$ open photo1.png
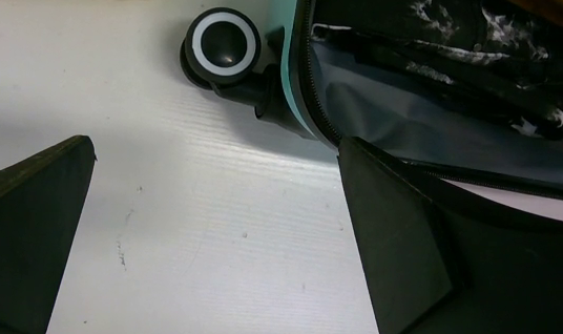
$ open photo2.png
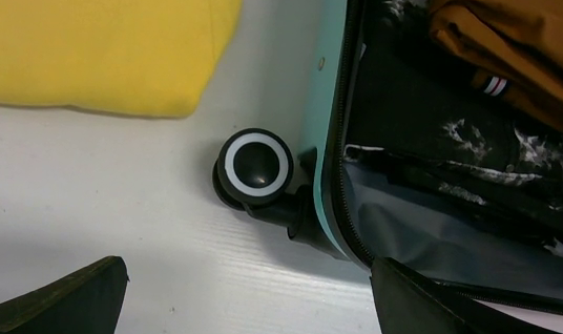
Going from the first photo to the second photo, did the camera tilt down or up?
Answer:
up
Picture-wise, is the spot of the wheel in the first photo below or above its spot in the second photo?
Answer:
above
